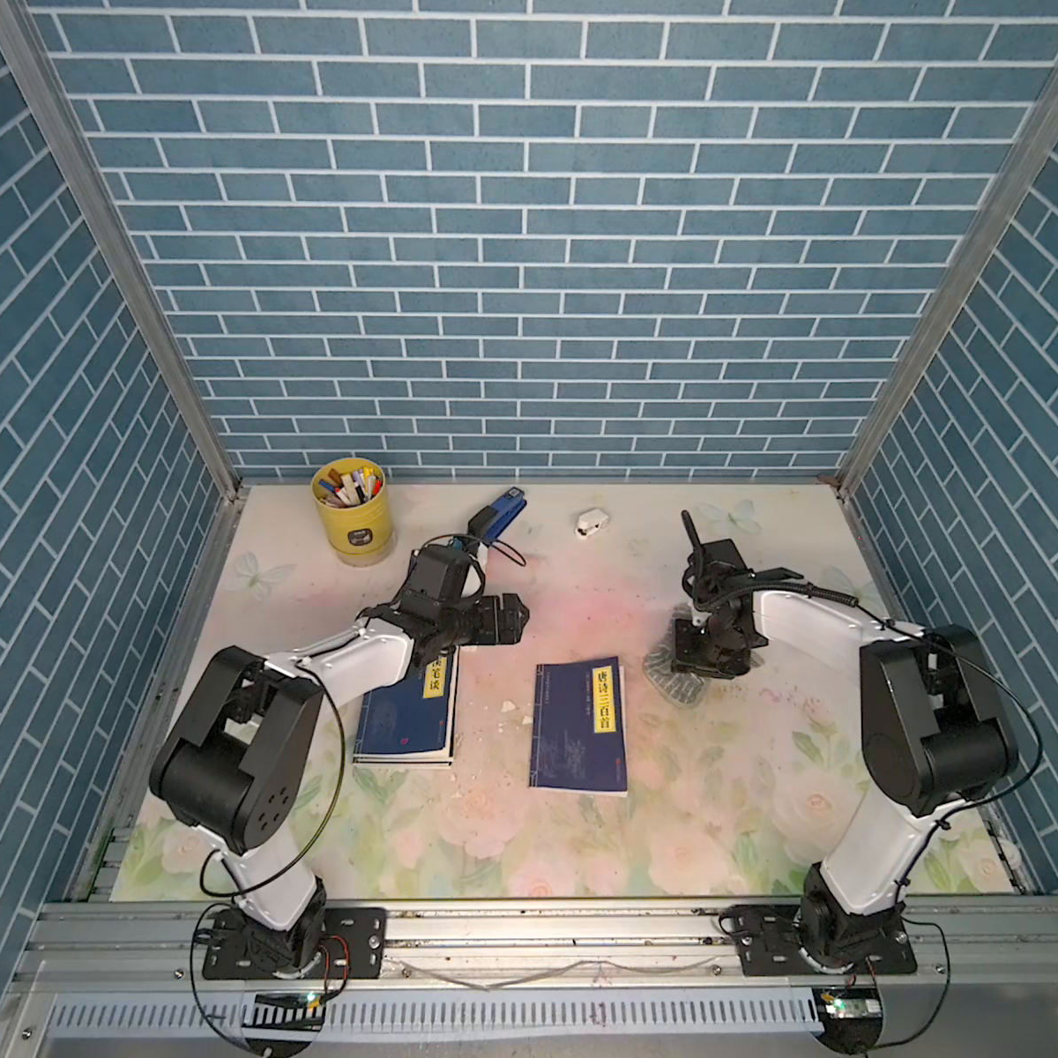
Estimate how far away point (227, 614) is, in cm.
105.7
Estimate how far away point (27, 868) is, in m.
0.752
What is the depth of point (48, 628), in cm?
78.2
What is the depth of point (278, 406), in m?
1.131
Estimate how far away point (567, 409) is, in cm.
113.8
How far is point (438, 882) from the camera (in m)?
0.801
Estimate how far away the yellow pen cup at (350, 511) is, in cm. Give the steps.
True span ≈ 18.3 cm
Edges: (346, 456), (355, 566)
Span in pixels = √((355 - 346)² + (566 - 456)²) = 110 px
Focal length ≈ 650 px
Depth = focal length × true span / span in pixels = 650 × 18.3 / 110 = 108.1 cm
